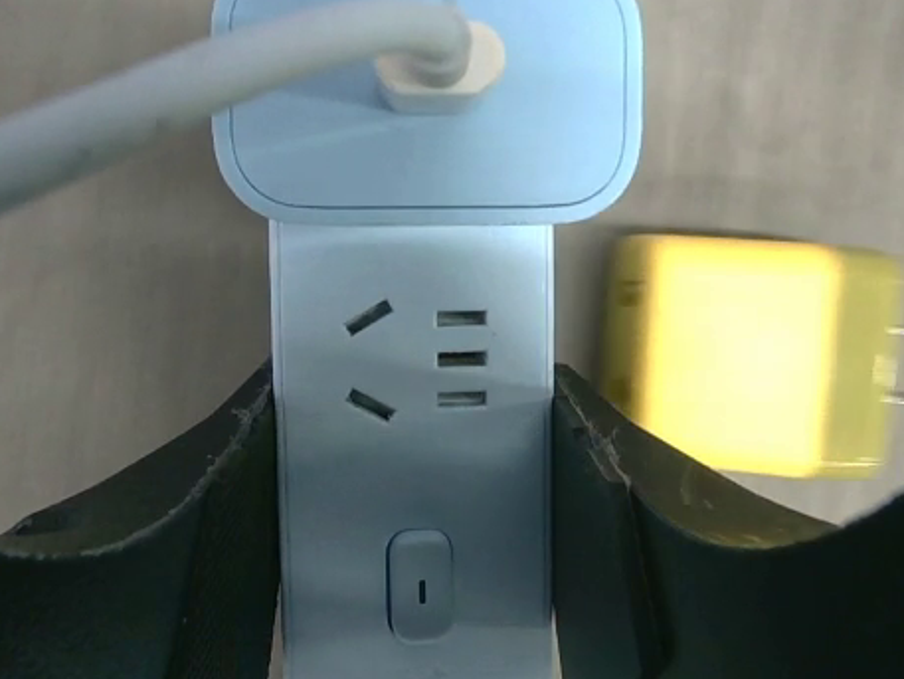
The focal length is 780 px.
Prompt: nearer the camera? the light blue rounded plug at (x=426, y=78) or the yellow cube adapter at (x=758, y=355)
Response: The light blue rounded plug

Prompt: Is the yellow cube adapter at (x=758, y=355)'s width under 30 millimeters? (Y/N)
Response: N

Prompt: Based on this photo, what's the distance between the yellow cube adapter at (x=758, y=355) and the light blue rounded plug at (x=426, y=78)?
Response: 7.5 centimeters

